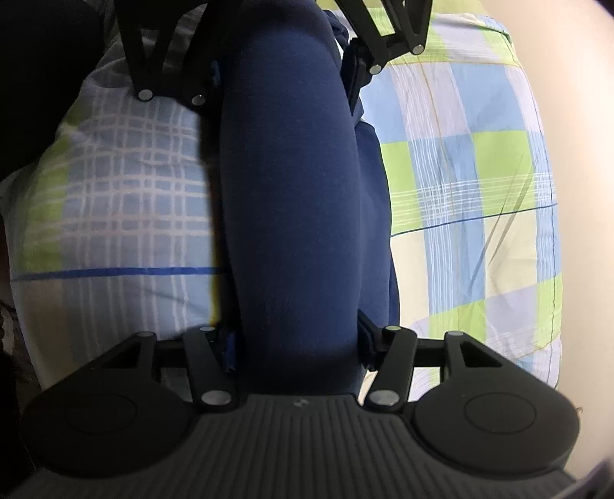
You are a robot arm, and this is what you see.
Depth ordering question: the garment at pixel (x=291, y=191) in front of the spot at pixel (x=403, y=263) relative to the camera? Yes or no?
Yes.
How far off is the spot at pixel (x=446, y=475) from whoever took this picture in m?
0.03
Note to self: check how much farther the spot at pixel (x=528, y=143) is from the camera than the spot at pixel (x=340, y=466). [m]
0.34
